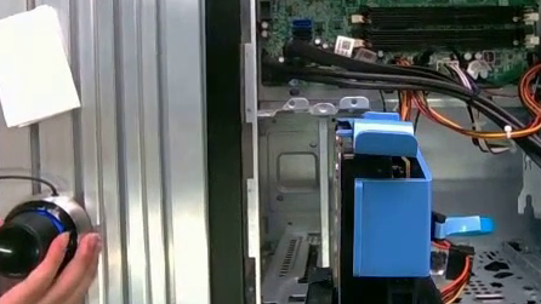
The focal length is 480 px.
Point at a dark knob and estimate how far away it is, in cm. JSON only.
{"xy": [18, 245], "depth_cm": 38.3}
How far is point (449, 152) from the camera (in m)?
0.44
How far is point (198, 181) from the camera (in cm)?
43.4
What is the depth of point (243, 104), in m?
0.27
